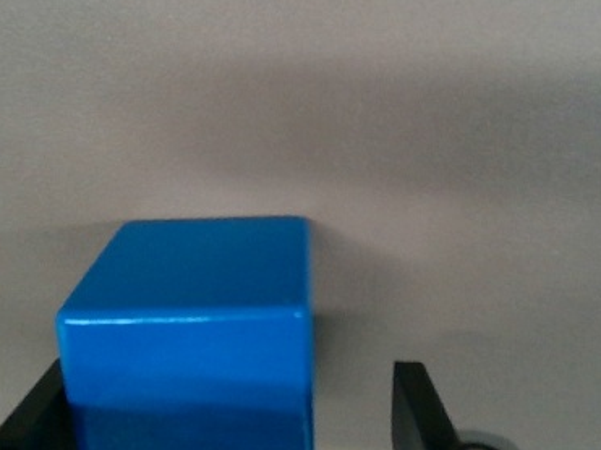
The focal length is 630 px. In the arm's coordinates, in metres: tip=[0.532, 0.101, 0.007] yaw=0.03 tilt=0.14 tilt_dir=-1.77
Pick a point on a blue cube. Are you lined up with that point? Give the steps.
Blue cube: at (196, 319)
Going straight down, the gripper lands at: (246, 385)
Offset right in the image ≈ -0.005 m
Offset up in the image ≈ 0.038 m
Image right, in the arm's axes = (cos(yaw), sin(yaw)) = (cos(0.03), sin(0.03)) = (1.000, 0.030)
Image up, in the arm's axes = (-sin(yaw), cos(yaw)) = (-0.030, 1.000)
Move = offset right × image right + offset up × image up = -0.005 × (1.000, 0.030) + 0.038 × (-0.030, 1.000) = (-0.006, 0.038) m
Goal = tip + move = (0.532, 0.101) + (-0.006, 0.038) = (0.526, 0.139) m
Length of the move = √((-0.006)² + 0.038²) = 0.038 m
Lined up (within 0.02 m)? 0.038 ≥ 0.02, so no
